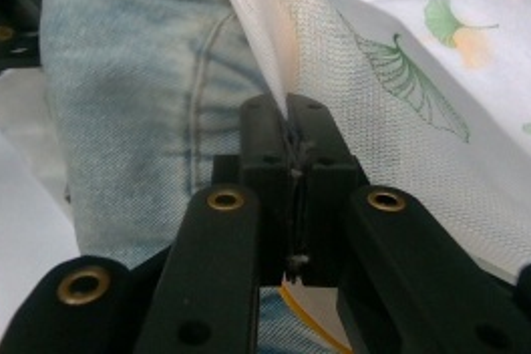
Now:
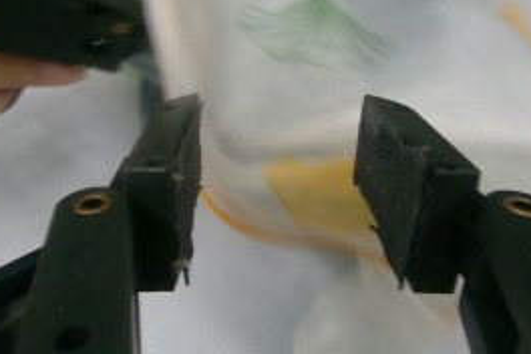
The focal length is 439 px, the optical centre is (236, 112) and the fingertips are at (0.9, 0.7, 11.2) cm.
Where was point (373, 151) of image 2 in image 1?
[513, 301]
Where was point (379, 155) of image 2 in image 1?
[514, 302]
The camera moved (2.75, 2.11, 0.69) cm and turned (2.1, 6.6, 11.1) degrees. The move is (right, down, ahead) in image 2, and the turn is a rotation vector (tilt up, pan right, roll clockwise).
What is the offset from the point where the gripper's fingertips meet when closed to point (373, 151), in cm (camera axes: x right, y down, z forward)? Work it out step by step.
In image 1: (513, 301)
Lens distortion: small
Corrected for the turn = (513, 301) rotated by (-2.1, -6.6, -11.1) degrees = (480, 257)
Shift in x = 480 − 373 = 107 px
Pixels from centre = 480 − 236 = 244 px
Depth = (focal length × move right − pixels from centre × move ahead) ÷ shift = (439 × 2.75 − 244 × 0.69) ÷ 107 = (1207.25 − 168.36) ÷ 107 = 1038.89 ÷ 107 = 9.7 cm
Right of the camera = (x − centre x) × depth ÷ focal length = (373 − 236) × 9.7 ÷ 439 = 3.0 cm
Down from the camera = (y − centre y) × depth ÷ focal length = (151 − 112) × 9.7 ÷ 439 = 0.9 cm
From the fingertips = (right, down, depth) − fingertips = (3.0, 0.9, 9.7) − (0.9, 0.7, 11.2) = (2.1, 0.2, -1.5) cm
If I closed now, would that point be between the fingertips? maybe
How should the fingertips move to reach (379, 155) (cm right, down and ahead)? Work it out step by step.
In image 1: (514, 302)
Lens distortion: small
Corrected for the turn = (514, 302) rotated by (-2.1, -6.6, -11.1) degrees = (481, 258)
Shift in y = 258 − 155 = 103 px
Pixels from centre = 258 − 112 = 146 px
Depth = (focal length × move down − pixels from centre × move ahead) ÷ shift = (439 × 2.11 − 146 × 0.69) ÷ 103 = (926.29 − 100.74) ÷ 103 = 825.55 ÷ 103 = 8.0 cm
Right of the camera = (x − centre x) × depth ÷ focal length = (379 − 236) × 8.0 ÷ 439 = 2.6 cm
Down from the camera = (y − centre y) × depth ÷ focal length = (155 − 112) × 8.0 ÷ 439 = 0.8 cm
From the fingertips = (right, down, depth) − fingertips = (2.6, 0.8, 8.0) − (0.9, 0.7, 11.2) = (1.7, 0.1, -3.2) cm
If I closed now, would that point be between the fingertips? maybe
